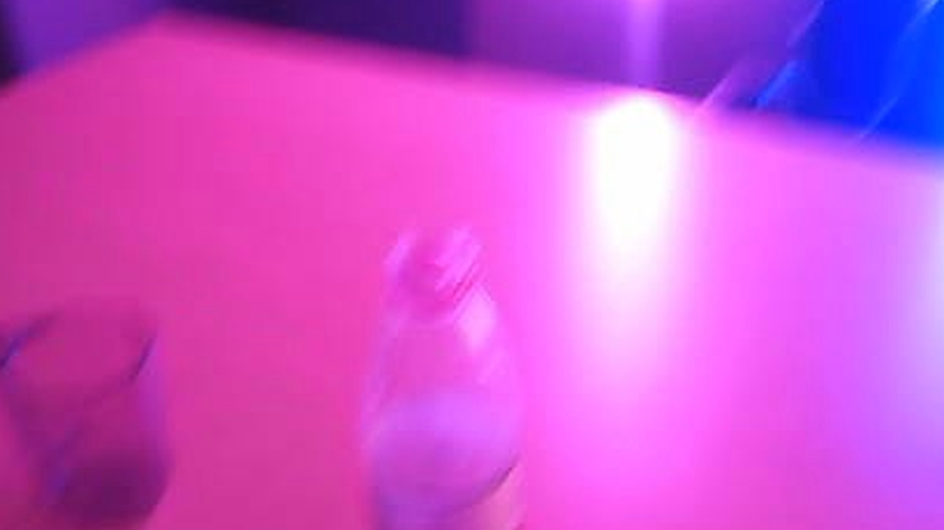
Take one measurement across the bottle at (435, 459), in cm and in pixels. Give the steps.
True span ≈ 6.2 cm
Endpoints: (366, 459), (519, 459)
Apparent span = 519 − 366 = 153 px
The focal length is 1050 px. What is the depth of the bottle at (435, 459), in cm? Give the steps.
Distance from the camera = focal length × true span / apparent span = 1050 × 6.2 / 153 = 42.5 cm
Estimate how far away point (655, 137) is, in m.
1.016
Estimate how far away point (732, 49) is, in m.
1.744
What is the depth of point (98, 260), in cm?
85.2
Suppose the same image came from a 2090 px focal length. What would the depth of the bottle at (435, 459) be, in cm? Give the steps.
Distance from the camera = focal length × true span / apparent span = 2090 × 6.2 / 153 = 84.7 cm
